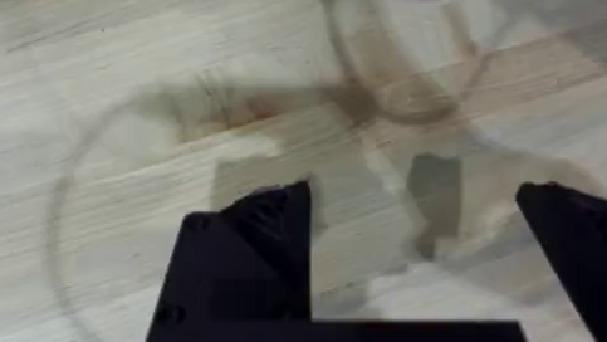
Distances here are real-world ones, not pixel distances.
How far is the spot at pixel [475, 91] from the spot at pixel [356, 167]? A rough figure will do. Tell me briefly. Answer: Looks like 11 cm.
How distant is the spot at pixel [342, 311] from the spot at pixel [103, 38]? A rough figure will do. Tell me briefly. Answer: 26 cm
Determine the distance from the spot at pixel [388, 181] to the spot at pixel [346, 6]. A rough figure will do. Tell me briefly. Answer: That's roughly 14 cm.
